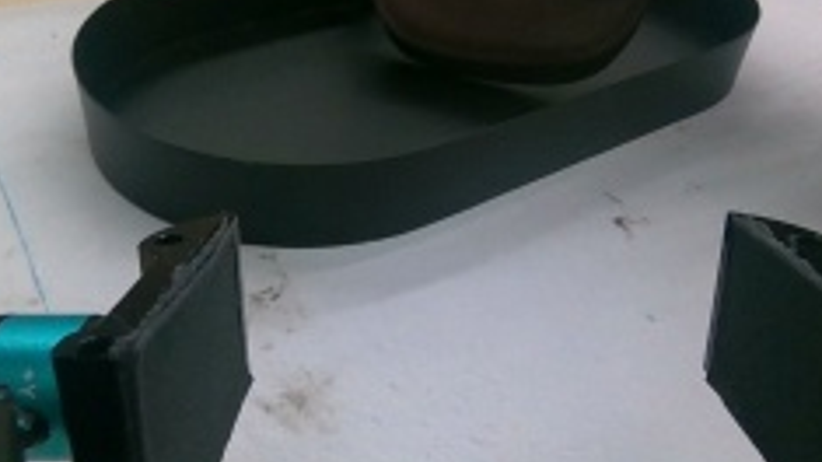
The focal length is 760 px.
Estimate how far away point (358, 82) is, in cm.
30.9
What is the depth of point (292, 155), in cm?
26.6
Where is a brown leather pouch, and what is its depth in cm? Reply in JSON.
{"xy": [512, 5], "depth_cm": 28.6}
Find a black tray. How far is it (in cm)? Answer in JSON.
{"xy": [267, 117], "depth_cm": 28.4}
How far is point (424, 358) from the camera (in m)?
0.200
